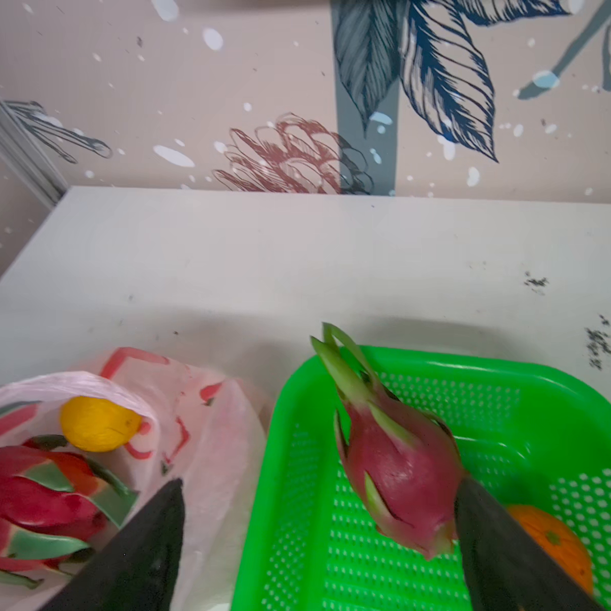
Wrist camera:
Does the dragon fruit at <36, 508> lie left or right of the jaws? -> left
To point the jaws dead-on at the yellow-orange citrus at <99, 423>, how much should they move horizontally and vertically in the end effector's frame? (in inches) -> 8.5 in to the left, 6.2 in down
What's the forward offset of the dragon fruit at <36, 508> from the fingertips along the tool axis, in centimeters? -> 11.6 cm
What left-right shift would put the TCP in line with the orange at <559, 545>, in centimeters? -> 16.4 cm to the right
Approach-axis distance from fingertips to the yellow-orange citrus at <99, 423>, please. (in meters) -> 0.183 m
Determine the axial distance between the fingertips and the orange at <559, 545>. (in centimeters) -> 8.0 cm
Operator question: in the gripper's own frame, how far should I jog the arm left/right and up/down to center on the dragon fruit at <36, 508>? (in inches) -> 9.3 in to the left, 7.0 in down
